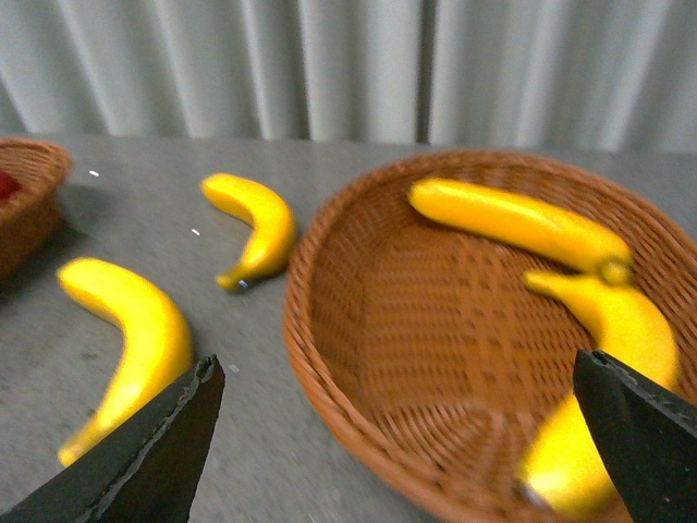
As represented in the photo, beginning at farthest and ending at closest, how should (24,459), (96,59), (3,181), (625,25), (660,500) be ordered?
(96,59)
(625,25)
(3,181)
(24,459)
(660,500)

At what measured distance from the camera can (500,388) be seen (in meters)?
0.260

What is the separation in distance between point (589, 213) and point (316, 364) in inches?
10.86

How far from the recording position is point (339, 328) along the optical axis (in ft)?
0.941

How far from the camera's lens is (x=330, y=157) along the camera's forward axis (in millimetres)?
583

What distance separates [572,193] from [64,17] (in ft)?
2.276

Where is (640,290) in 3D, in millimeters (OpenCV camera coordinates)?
(202, 16, 298)

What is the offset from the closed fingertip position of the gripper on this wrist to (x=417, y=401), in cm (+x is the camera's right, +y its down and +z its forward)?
(3.2, 5.6, 15.3)

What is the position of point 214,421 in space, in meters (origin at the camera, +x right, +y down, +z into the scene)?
(-0.031, 0.035, 0.098)

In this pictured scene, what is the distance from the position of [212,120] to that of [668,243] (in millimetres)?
595

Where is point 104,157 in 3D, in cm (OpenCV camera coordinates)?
(-35.2, -15.7, 61.8)

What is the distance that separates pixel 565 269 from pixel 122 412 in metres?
0.321

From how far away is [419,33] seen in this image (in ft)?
1.776

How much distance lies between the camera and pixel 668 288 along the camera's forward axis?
0.277 m

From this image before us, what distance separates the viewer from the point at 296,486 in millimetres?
230

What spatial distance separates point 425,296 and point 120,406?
0.212m

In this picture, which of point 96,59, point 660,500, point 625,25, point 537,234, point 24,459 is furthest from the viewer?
point 96,59

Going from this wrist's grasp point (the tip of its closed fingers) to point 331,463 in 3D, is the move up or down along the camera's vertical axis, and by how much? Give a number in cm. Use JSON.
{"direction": "down", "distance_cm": 8.6}

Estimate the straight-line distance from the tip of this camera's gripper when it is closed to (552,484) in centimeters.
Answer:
12.7

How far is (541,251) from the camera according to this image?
0.344 metres

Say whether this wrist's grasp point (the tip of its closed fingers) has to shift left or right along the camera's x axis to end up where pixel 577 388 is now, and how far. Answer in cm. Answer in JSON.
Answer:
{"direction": "right", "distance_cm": 4.4}

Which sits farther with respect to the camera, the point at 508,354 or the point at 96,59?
the point at 96,59

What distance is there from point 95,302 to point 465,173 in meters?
0.328

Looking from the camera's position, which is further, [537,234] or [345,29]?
[345,29]

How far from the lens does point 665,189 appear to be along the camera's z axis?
18.97 inches

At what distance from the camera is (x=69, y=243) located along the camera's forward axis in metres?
0.435

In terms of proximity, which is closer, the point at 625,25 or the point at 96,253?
the point at 96,253
